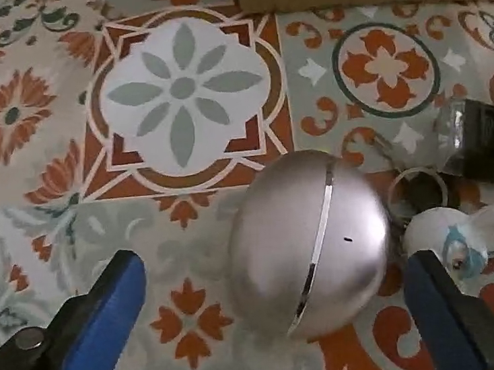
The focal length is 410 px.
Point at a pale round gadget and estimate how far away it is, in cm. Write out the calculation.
Pixel: (310, 224)
Endpoints: (295, 337), (323, 153)
Apparent size = √((323 - 295)² + (337 - 153)²) = 186 px
Real size ≈ 6.1 cm
Distance from the camera = focal length · real size / apparent size = 410 · 6.1 / 186 = 13.4 cm
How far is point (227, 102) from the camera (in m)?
0.179
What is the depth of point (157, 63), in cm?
19.1
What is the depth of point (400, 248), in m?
0.149
